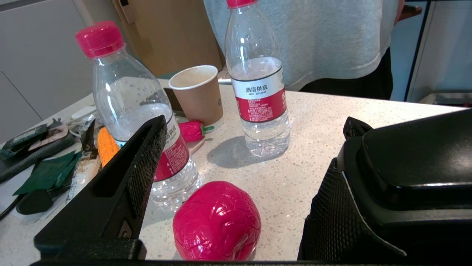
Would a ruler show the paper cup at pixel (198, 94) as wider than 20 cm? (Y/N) N
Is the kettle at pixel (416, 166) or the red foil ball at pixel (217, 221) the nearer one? the kettle
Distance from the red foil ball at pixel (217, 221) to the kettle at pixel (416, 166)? around 15.4 cm
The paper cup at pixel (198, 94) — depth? around 35.9 cm
